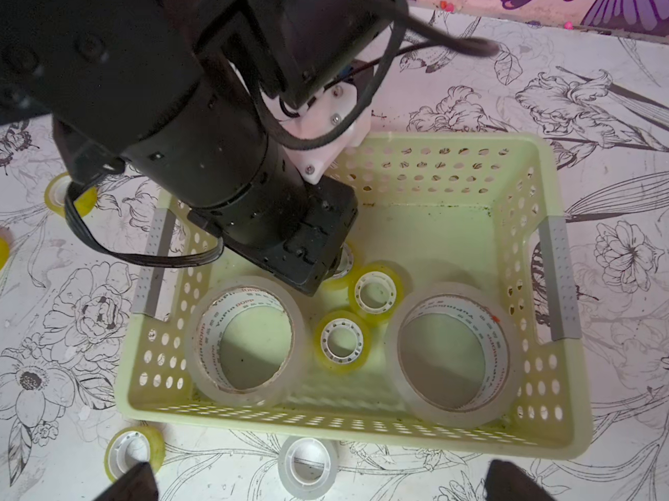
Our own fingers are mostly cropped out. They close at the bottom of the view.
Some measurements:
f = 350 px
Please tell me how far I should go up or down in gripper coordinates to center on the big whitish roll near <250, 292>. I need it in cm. 4.6 down
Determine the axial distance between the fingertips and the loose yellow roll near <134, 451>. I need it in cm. 14.6
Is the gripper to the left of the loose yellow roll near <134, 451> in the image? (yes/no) No.
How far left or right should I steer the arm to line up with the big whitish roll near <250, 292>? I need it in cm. 6.3 to the left
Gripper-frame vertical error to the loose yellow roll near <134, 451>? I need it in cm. 16.4 down
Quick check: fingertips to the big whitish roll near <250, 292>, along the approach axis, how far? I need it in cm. 19.8
